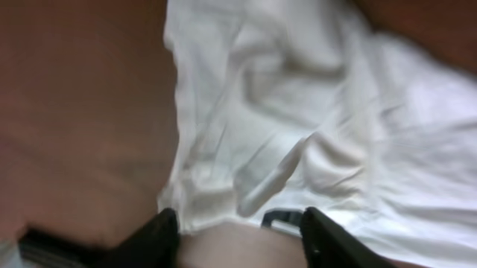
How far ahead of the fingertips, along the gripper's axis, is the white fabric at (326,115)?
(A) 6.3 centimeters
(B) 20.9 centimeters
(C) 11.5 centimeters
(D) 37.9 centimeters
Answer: (C) 11.5 centimeters
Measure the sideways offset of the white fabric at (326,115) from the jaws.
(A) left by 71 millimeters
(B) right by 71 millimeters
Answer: (B) right by 71 millimeters
